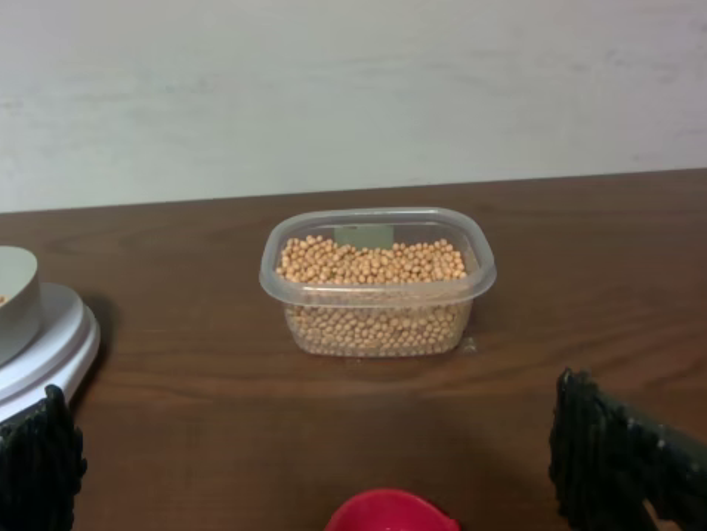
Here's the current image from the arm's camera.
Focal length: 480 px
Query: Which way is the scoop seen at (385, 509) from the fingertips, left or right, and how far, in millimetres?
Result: For the fingers to line up with the scoop seen at (385, 509), the hand should shift 37 mm to the right.
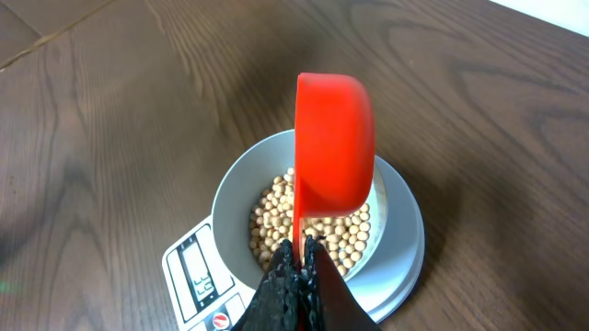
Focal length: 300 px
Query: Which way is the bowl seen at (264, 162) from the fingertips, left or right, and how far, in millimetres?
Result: For the fingers to line up with the bowl seen at (264, 162), the hand should shift 22 mm to the left.
